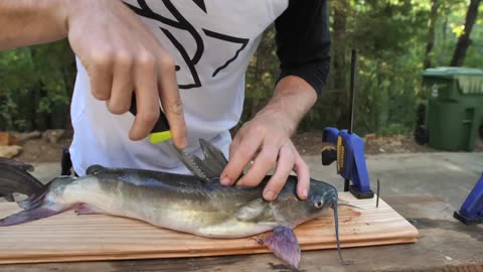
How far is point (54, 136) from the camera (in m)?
5.336
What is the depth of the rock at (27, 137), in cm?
538.3
